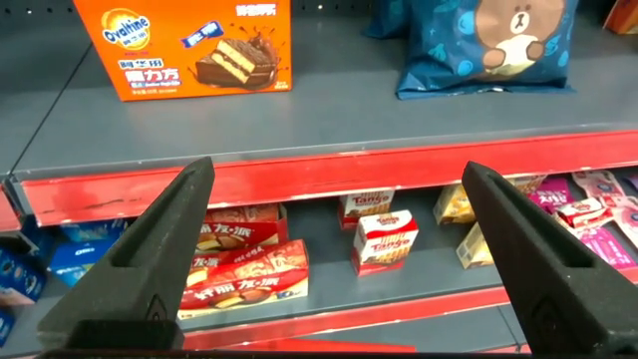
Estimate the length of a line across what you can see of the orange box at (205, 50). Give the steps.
Physical size ≈ 18.3 cm
Endpoints: (97, 50), (290, 50)
Size in the image = 290 − 97 = 193 px
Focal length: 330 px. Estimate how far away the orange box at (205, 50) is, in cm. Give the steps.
Depth = focal length × physical size / size in the image = 330 × 18.3 / 193 = 31.3 cm
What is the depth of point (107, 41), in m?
0.297
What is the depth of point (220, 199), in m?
0.303
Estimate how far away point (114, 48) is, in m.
0.302
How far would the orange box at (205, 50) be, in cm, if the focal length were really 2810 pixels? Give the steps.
Depth = focal length × physical size / size in the image = 2810 × 18.3 / 193 = 266.4 cm
